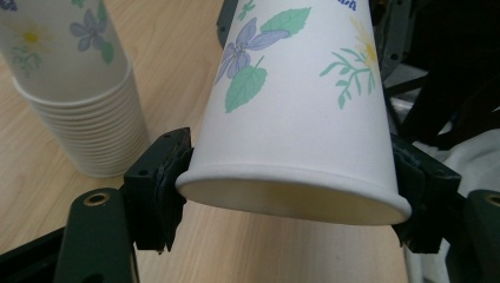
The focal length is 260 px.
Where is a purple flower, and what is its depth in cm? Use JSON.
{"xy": [87, 31], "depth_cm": 14.3}
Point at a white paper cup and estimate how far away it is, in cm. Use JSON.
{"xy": [293, 160], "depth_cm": 4.9}
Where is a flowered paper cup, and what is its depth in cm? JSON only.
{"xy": [61, 50], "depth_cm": 13.9}
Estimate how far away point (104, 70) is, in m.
0.163
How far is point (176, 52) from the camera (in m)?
0.359
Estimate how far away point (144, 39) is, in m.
0.366
